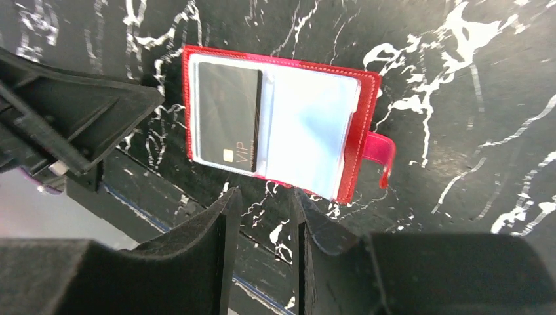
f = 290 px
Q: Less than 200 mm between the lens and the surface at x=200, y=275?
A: Yes.
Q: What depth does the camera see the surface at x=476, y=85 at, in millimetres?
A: Maybe 175 mm.
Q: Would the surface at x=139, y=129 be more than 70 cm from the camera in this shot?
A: No.
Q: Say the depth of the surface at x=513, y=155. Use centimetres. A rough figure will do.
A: It's roughly 18 cm from the lens.
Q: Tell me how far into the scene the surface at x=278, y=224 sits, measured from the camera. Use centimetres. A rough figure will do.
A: Roughly 28 cm.
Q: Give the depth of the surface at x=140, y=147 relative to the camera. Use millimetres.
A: Depth: 303 mm.
